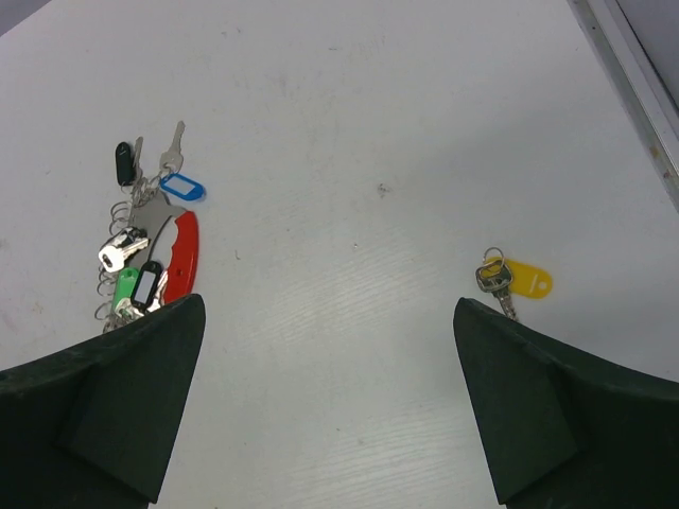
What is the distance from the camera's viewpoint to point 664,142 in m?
0.294

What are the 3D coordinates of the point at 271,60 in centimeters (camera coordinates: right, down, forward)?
(-6.3, -18.2, 39.5)

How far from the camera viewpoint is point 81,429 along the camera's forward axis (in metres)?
0.076

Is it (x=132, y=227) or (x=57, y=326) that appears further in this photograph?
(x=57, y=326)

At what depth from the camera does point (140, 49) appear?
0.448 meters

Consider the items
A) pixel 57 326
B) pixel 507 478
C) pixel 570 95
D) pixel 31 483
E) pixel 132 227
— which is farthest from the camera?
pixel 57 326

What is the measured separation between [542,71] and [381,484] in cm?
34.2

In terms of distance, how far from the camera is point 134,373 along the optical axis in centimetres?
9.7

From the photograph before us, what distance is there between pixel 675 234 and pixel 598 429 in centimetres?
28.5

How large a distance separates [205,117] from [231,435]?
11.86 inches

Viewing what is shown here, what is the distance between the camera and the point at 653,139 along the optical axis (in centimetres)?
29.5

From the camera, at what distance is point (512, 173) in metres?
0.317

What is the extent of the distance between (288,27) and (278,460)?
392 millimetres

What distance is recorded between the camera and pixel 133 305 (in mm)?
410

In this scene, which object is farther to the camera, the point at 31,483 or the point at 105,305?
the point at 105,305

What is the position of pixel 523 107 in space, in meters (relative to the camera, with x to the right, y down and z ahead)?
(0.143, -0.112, 0.319)

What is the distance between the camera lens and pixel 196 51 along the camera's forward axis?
423mm
